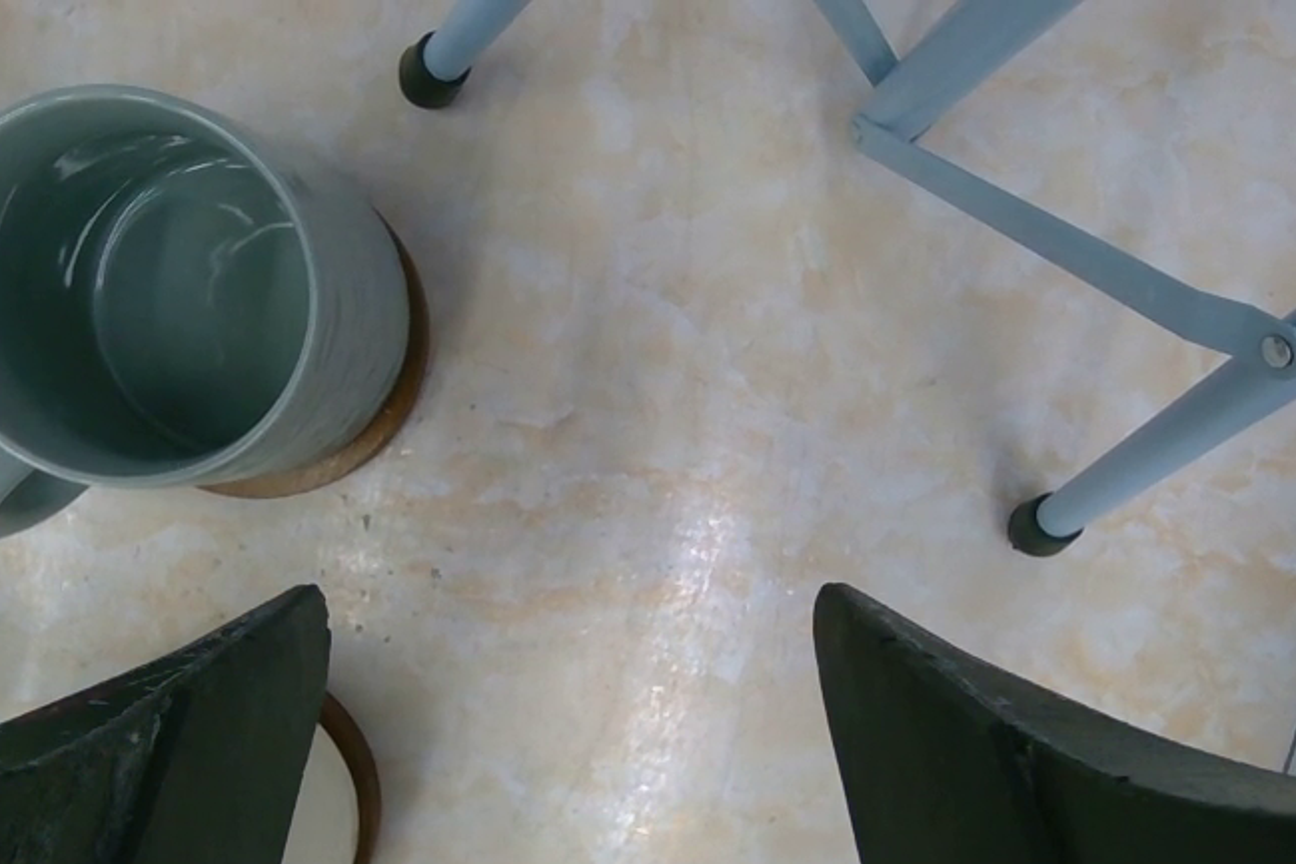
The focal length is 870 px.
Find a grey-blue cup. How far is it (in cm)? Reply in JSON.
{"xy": [160, 274], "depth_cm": 26.8}
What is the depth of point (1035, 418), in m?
0.299
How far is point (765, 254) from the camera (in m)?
0.292
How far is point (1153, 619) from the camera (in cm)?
30.6
